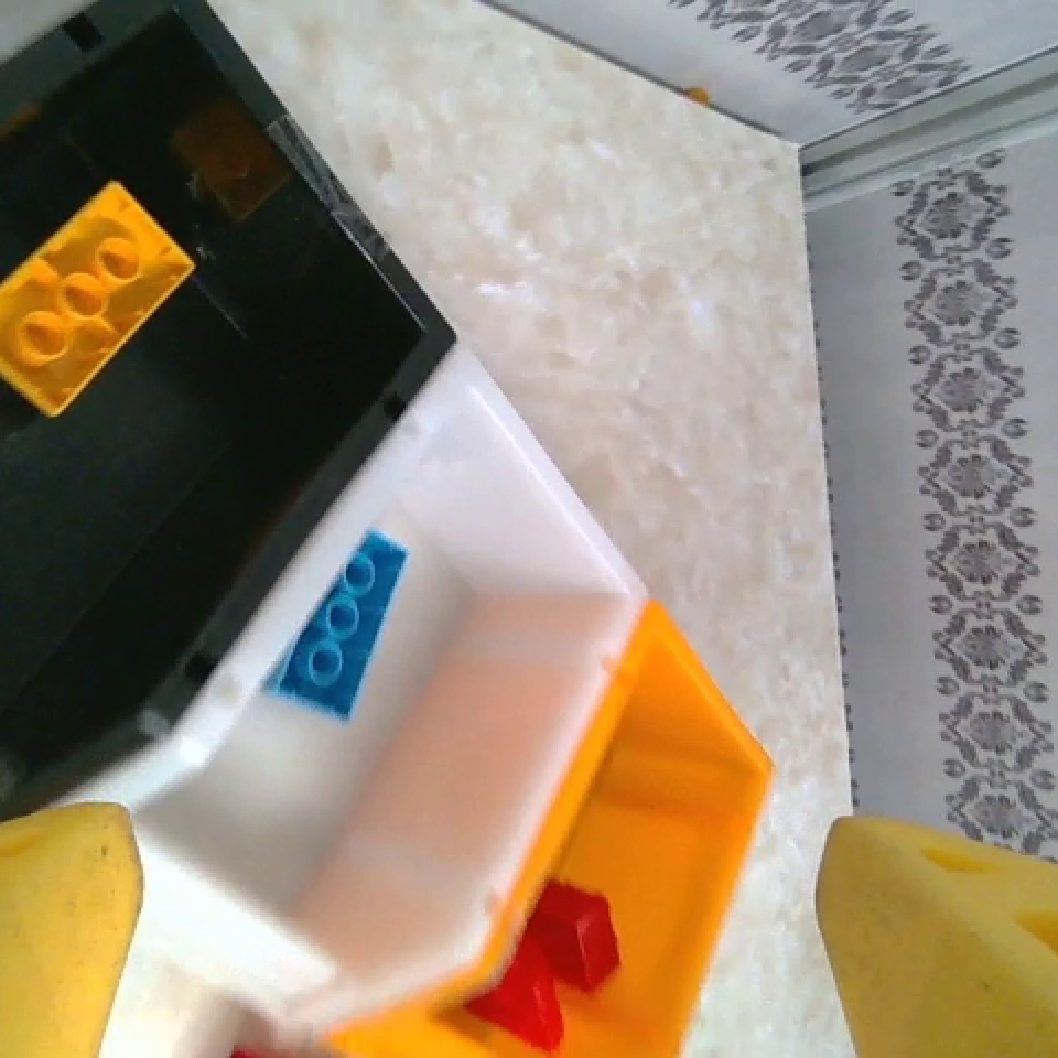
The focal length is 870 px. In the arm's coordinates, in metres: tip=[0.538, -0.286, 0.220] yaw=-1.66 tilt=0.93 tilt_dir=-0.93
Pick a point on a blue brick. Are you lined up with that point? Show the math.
Blue brick: at (320, 673)
Going straight down, the gripper lands at: (14, 732)
Error right in the picture ≈ 0.099 m
Error up in the picture ≈ 0.011 m
Picture right, in the arm's axes = (cos(yaw), sin(yaw)) = (cos(-1.66), sin(-1.66)) = (-0.089, -0.996)
Picture up, in the arm's axes = (-sin(yaw), cos(yaw)) = (0.996, -0.089)
Move = error right × picture right + error up × picture up = 0.099 × (-0.089, -0.996) + 0.011 × (0.996, -0.089) = (0.002, -0.100) m
Target = tip + move = (0.538, -0.286) + (0.002, -0.100) = (0.540, -0.386) m
Distance to move = √(0.002² + (-0.100)²) = 0.100 m
Lined up (within 0.02 m)? 0.100 ≥ 0.02, so no
